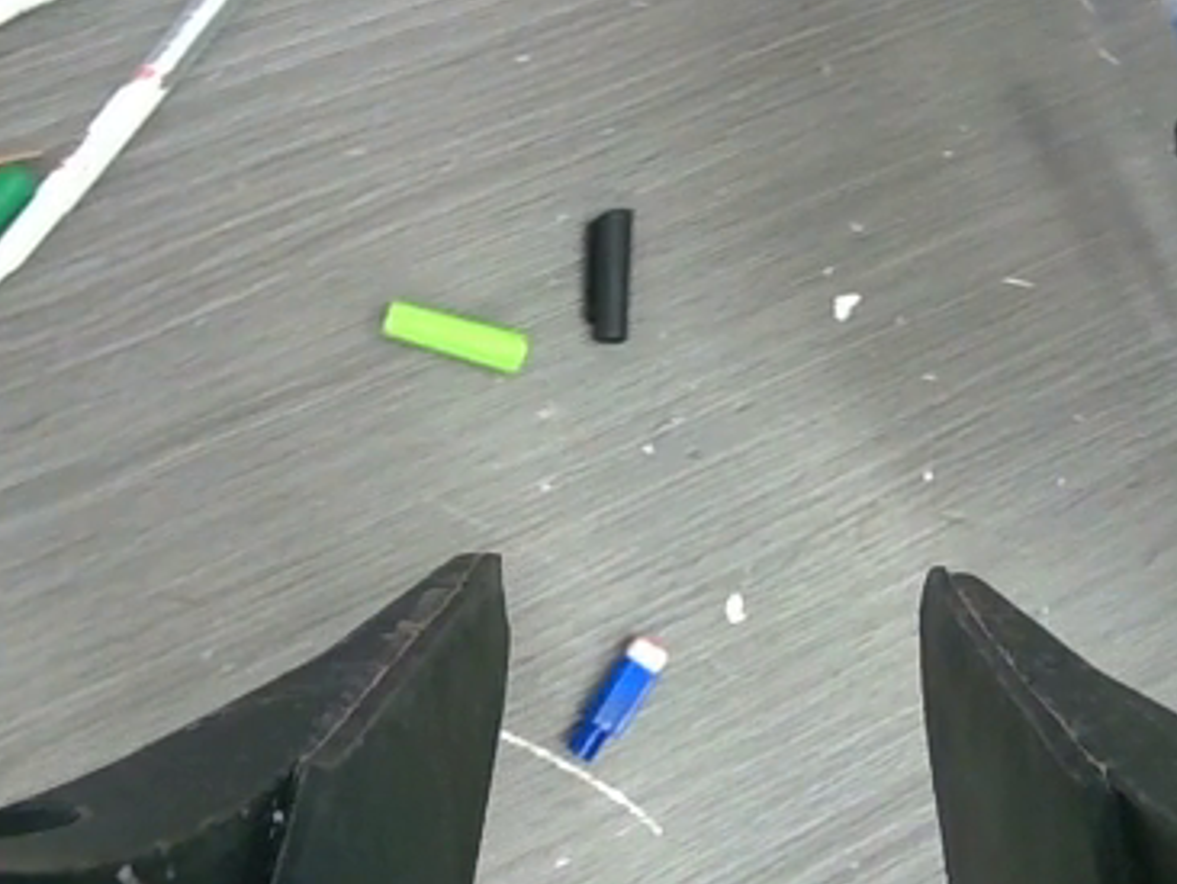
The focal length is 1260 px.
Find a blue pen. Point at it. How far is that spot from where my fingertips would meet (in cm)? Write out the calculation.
Where the fingertips would meet: at (708, 586), depth ≈ 14.9 cm
Blue pen: at (644, 660), depth ≈ 37.7 cm
Ahead = object depth − fingertip depth = 37.7 − 14.9 = 22.8 cm
Right of the fingertips ≈ -2.2 cm
Down from the fingertips ≈ 4.8 cm
Straight-line distance = √(ahead² + right² + down²) = √(22.8² + (-2.2)² + 4.8²) = 23.4 cm
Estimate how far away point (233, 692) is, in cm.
35.9
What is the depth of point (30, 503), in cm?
35.1
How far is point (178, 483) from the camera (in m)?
0.361
